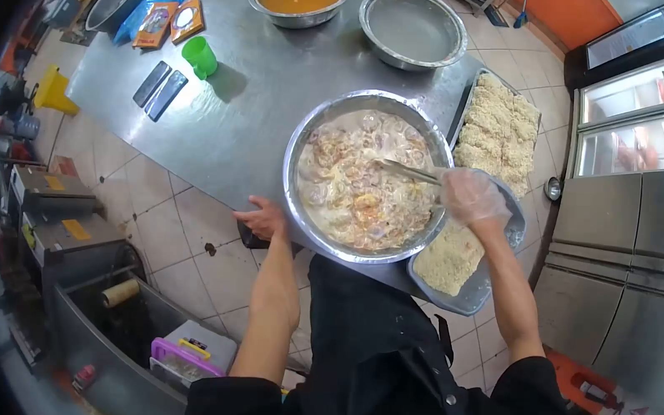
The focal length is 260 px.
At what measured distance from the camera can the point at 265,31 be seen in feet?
2.179

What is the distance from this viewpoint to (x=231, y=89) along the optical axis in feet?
2.146

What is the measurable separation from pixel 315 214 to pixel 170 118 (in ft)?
1.853

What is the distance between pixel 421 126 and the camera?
553mm

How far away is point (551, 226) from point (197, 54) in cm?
242.6

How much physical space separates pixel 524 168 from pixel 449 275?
0.385m

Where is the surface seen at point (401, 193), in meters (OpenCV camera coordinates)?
(0.160, -0.032, 0.580)

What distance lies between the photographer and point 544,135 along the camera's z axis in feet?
5.511

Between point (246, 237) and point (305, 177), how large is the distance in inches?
20.60

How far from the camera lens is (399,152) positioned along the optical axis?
1.948 ft

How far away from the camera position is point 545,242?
1.536m

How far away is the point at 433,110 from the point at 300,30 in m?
0.490

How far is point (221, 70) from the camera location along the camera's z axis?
0.654 m

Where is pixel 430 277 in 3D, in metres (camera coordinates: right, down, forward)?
(0.257, 0.188, 0.625)

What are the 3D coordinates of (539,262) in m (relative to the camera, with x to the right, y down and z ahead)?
(1.633, 0.444, 1.504)

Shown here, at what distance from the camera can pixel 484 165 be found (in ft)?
1.905

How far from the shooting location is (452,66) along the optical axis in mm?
684

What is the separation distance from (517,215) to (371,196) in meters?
0.428
